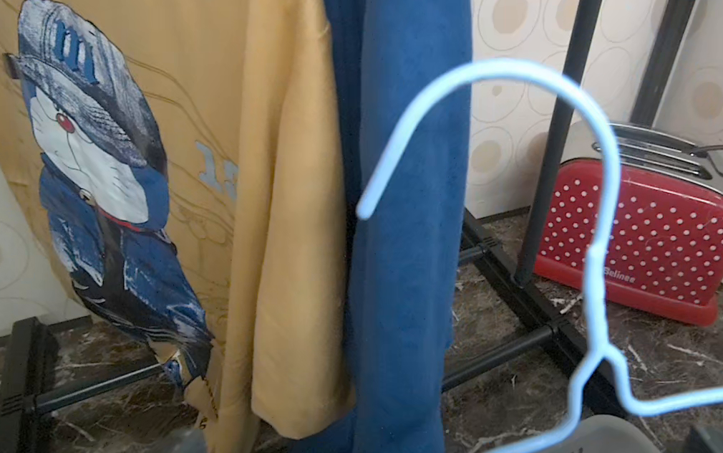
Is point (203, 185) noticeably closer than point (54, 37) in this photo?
Yes

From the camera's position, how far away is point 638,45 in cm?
74.1

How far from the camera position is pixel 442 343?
7.93 inches

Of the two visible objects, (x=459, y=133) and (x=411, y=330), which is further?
(x=411, y=330)

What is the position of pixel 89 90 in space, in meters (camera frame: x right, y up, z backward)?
(-0.171, 0.084, -0.338)

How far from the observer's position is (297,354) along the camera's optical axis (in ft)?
0.824

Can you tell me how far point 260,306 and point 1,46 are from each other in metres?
0.280

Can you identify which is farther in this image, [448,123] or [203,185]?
[203,185]

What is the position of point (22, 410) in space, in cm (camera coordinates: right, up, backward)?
(-31.1, -15.8, -53.3)

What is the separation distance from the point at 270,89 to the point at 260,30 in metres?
0.022

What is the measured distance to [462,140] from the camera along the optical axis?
166 millimetres

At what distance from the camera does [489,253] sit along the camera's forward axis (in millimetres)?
689

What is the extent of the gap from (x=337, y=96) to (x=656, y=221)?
0.528m

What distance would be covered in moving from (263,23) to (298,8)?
0.72 inches

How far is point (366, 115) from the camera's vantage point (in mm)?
159

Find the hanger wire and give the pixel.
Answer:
(595, 274)

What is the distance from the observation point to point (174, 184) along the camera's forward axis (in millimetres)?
327

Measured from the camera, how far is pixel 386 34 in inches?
5.63
